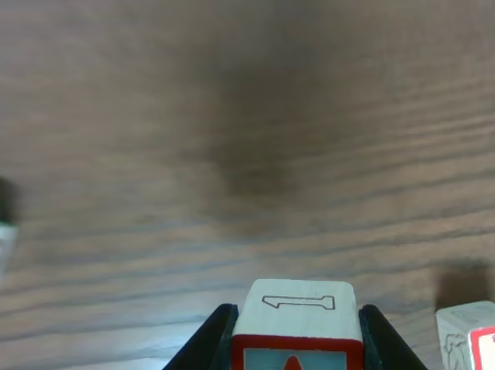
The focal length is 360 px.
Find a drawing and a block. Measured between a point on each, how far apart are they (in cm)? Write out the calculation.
Drawing: pixel (323, 302), depth: about 9.1 cm
Block: pixel (296, 335), depth: about 7.6 cm
Gap in the image plane: about 0.8 cm
Depth gap = 9.1 - 7.6 = 1.5 cm
Total distance = sqrt(gap in the image plane^2 + depth gap^2) = sqrt(0.8^2 + 1.5^2) = 1.7 cm
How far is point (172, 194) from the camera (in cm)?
17.2
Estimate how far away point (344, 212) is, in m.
0.18
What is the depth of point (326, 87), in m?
0.18
